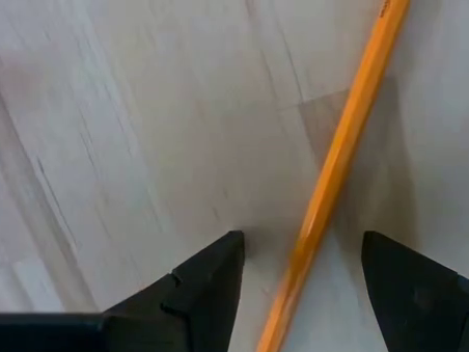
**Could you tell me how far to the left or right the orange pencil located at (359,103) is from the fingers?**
0.014 metres to the right, more or less.

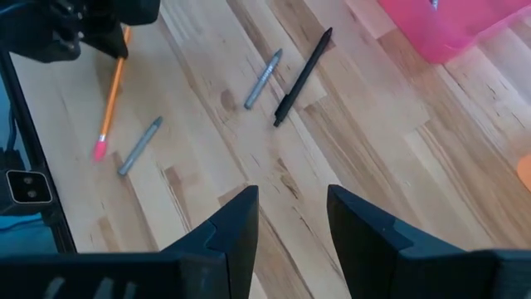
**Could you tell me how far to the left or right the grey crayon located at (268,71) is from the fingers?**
0.015 metres to the left, more or less.

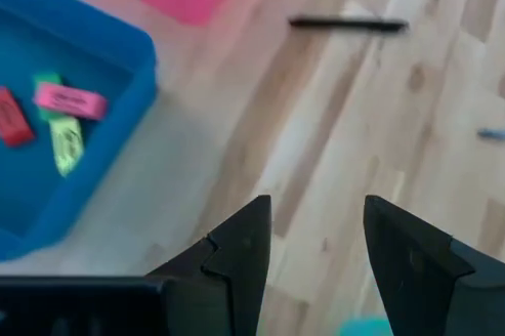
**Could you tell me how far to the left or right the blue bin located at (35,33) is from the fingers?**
0.249 metres to the left, more or less.

